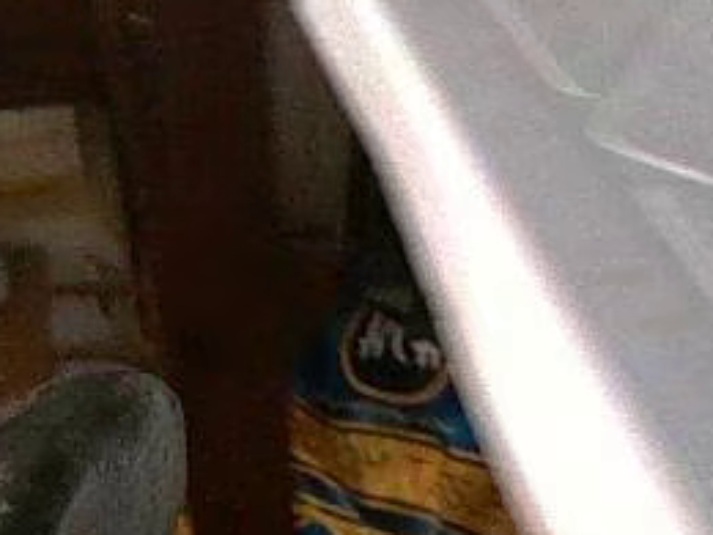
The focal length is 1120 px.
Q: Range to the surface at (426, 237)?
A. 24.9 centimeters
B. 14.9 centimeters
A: A
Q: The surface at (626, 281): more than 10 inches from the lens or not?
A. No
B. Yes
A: A
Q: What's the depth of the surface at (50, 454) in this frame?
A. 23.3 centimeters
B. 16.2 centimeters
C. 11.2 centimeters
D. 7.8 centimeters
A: D
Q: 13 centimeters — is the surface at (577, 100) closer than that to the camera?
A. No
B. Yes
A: A
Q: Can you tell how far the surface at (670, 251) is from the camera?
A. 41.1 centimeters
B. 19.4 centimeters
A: B
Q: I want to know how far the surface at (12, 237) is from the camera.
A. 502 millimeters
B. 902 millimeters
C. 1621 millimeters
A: B
